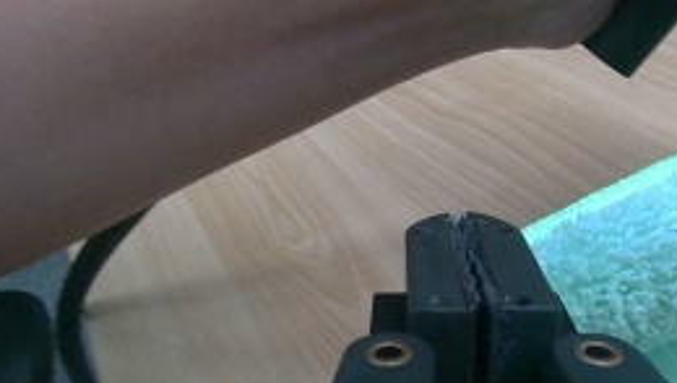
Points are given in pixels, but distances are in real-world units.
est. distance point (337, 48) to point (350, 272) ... 0.121 metres.
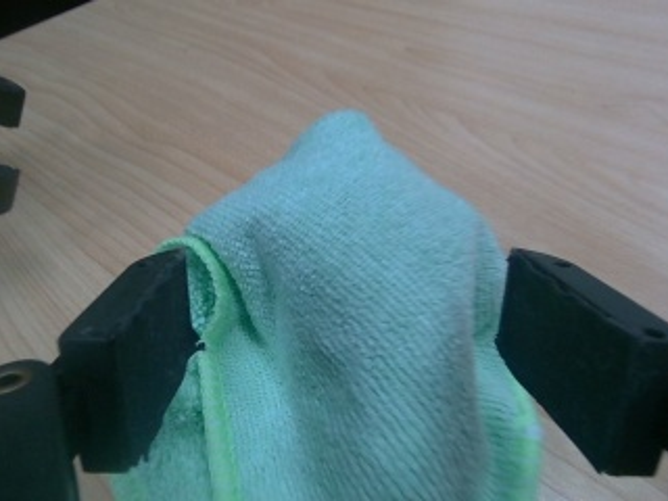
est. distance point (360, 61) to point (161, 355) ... 0.264 metres.
